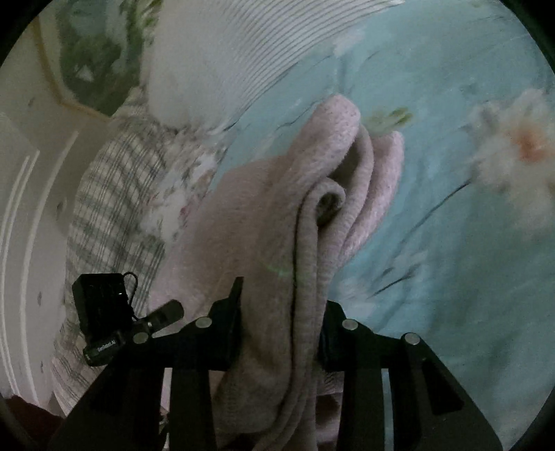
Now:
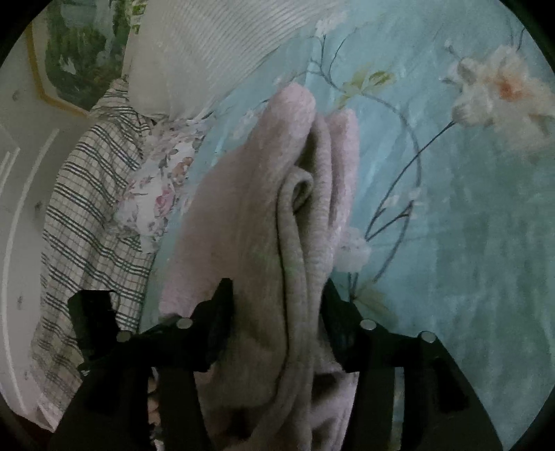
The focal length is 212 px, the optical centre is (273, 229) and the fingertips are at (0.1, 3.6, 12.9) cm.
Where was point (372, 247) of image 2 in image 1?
[376, 303]
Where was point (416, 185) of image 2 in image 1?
[424, 247]
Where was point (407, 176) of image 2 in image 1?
[417, 236]
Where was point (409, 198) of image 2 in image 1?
[415, 261]
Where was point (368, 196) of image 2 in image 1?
[379, 252]
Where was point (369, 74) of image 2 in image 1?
[390, 109]
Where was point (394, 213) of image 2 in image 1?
[399, 274]
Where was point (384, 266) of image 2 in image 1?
[383, 322]
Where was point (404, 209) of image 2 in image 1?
[409, 271]
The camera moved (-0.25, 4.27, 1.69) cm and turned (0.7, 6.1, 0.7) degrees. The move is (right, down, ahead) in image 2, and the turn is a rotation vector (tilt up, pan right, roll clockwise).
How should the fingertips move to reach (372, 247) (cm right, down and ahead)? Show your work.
Same point in image 1: (376, 303)
Lens distortion: too large to triangulate
Depth by eye ≈ 12.3 cm
Right of the camera ≈ 6.2 cm
Down from the camera ≈ 1.2 cm
Offset = (right, down, depth) - fingertips = (6.2, 1.2, 12.3) - (0.1, 3.6, 12.9) = (6.1, -2.4, -0.6) cm
Would closing now pinch that exact spot? no
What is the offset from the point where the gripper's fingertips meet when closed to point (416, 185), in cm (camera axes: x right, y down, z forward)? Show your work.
Same point in image 1: (424, 247)
Lens distortion: too large to triangulate
Depth by eye ≈ 11.4 cm
Right of the camera ≈ 9.4 cm
Down from the camera ≈ -2.9 cm
Offset = (right, down, depth) - fingertips = (9.4, -2.9, 11.4) - (0.1, 3.6, 12.9) = (9.3, -6.5, -1.5) cm
Would closing now pinch that exact spot? no
